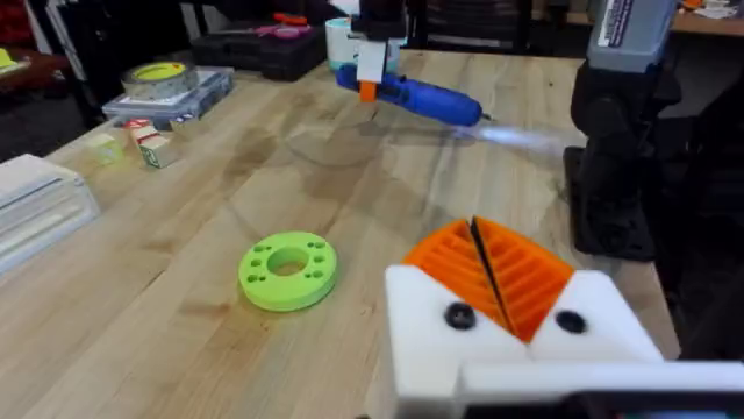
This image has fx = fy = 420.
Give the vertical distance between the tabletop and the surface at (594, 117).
11 centimeters

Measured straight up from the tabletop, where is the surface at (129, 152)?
0 centimeters

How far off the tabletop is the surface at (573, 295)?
21 centimeters

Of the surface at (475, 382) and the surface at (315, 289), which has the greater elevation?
the surface at (475, 382)

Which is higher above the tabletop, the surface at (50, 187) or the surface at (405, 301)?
the surface at (405, 301)

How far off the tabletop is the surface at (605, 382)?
22 centimeters

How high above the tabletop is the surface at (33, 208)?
3 centimeters

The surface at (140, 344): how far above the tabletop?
0 centimeters

